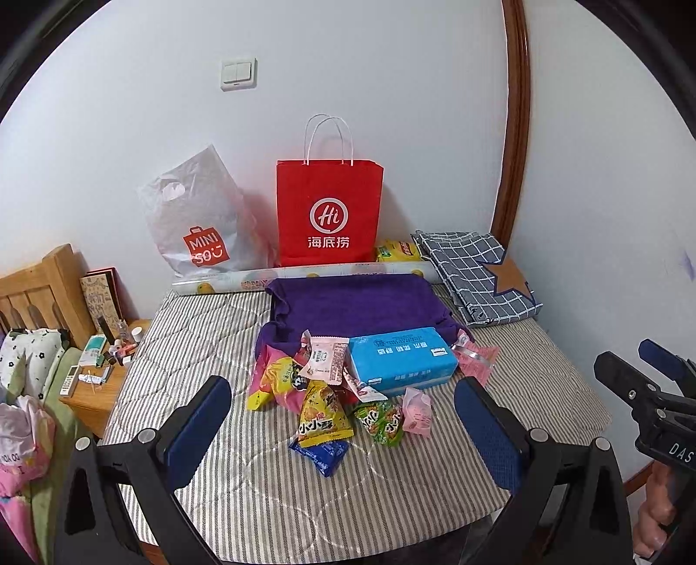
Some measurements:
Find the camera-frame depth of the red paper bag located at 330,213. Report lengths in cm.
57.0 centimeters
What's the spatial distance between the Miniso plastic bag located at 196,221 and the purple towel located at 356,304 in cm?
38.5 centimeters
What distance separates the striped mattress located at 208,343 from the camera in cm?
44.4 centimeters
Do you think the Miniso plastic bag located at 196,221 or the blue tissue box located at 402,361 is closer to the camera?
The blue tissue box
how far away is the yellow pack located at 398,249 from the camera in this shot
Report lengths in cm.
70.7 centimeters
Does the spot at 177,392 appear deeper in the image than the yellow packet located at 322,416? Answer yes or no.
Yes
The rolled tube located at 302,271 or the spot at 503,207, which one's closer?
The rolled tube located at 302,271
